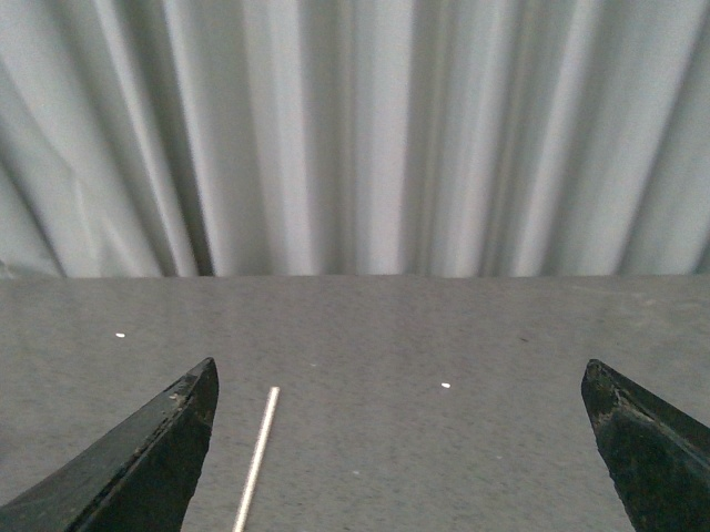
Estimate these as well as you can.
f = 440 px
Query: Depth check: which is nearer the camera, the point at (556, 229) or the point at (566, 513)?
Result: the point at (566, 513)
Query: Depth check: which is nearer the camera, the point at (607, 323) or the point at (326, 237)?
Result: the point at (607, 323)
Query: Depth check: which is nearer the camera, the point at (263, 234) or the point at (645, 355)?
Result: the point at (645, 355)
